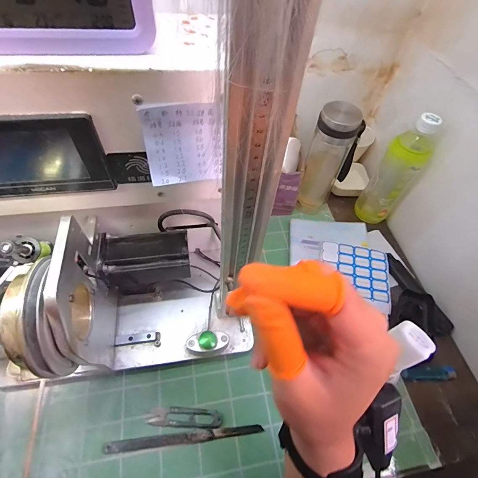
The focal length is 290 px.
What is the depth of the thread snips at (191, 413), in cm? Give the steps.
Edge pixels: (147, 415), (222, 419)
True span ≈ 9.8 cm
Span in the image = √((222 − 147)² + (419 − 415)²) = 75 px
Depth = focal length × true span ÷ span in the image = 290 × 9.8 ÷ 75 = 37.9 cm
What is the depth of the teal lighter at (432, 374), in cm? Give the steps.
Edge pixels: (401, 374), (456, 373)
True span ≈ 8.1 cm
Span in the image = √((456 − 401)² + (374 − 373)²) = 55 px
Depth = focal length × true span ÷ span in the image = 290 × 8.1 ÷ 55 = 42.7 cm
